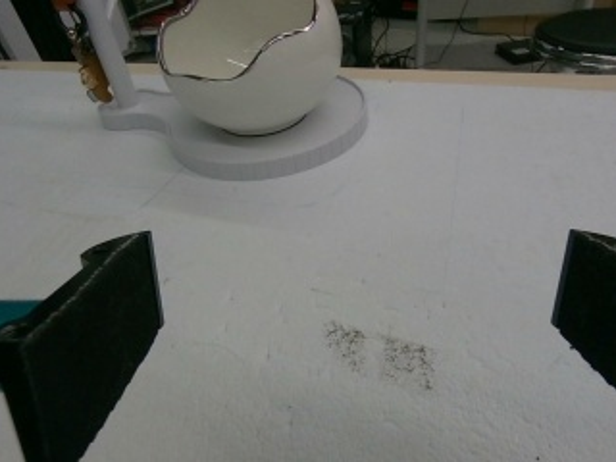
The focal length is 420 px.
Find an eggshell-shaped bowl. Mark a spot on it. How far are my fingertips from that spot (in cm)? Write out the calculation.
Where the fingertips would meet: pixel (344, 254), depth ≈ 11.2 cm
Eggshell-shaped bowl: pixel (239, 79), depth ≈ 26.2 cm
Ahead = object depth - fingertip depth = 26.2 - 11.2 = 15.0 cm
Right of the fingertips ≈ -5.4 cm
Down from the fingertips ≈ -10.1 cm
Distance = sqrt(ahead^2 + right^2 + down^2) = sqrt(15.0^2 + (-5.4)^2 + (-10.1)^2) = 18.9 cm
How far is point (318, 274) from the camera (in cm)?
22.8
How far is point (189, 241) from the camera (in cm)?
25.9
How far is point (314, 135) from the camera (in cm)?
31.3
